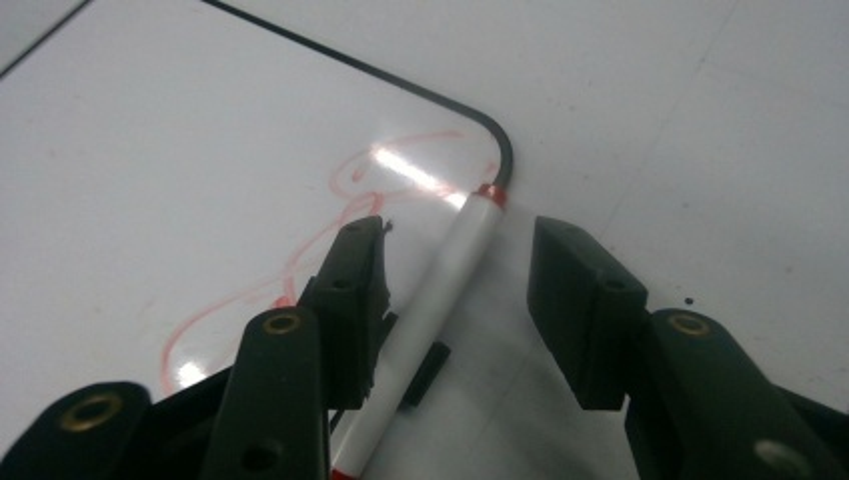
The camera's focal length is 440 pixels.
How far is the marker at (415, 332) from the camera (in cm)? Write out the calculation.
Real size: about 1.1 cm
Edge pixels: (397, 322), (434, 342)
Apparent size = sqrt((434 - 397)^2 + (342 - 322)^2) = 42 px
Distance from the camera = focal length * real size / apparent size = 440 * 1.1 / 42 = 11.5 cm
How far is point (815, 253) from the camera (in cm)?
11.3
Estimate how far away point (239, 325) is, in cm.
12.5
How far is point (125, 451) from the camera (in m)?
0.05
